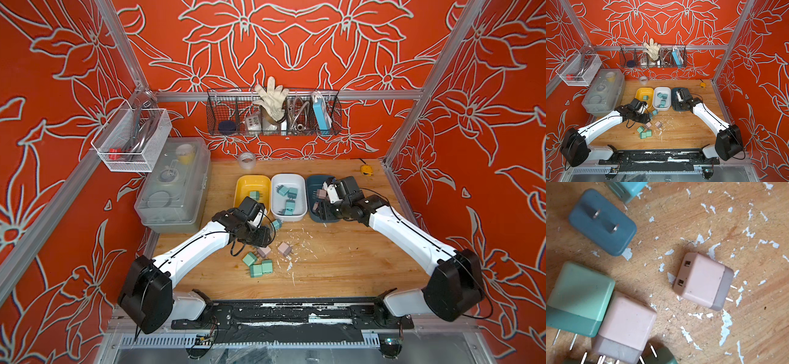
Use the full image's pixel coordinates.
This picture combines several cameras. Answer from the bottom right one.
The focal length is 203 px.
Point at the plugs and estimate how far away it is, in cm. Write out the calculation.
Location: (702, 279)
Edge pixels: (679, 269), (728, 290)
Size in the image = √((728 − 679)² + (290 − 269)²) = 53 px
Real size ≈ 5.0 cm
Depth = focal length × real size ÷ size in the image = 203 × 5.0 ÷ 53 = 19.2 cm
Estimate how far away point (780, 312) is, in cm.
25.5
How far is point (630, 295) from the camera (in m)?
0.19
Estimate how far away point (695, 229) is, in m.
0.20
